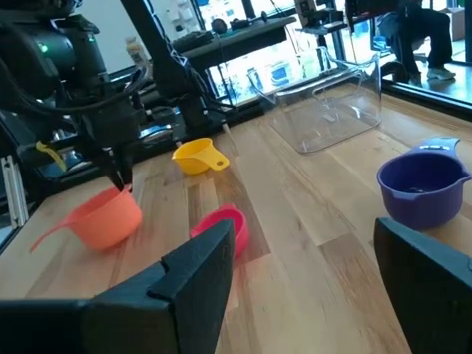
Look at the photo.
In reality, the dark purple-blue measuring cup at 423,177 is 7.5 cm wide.
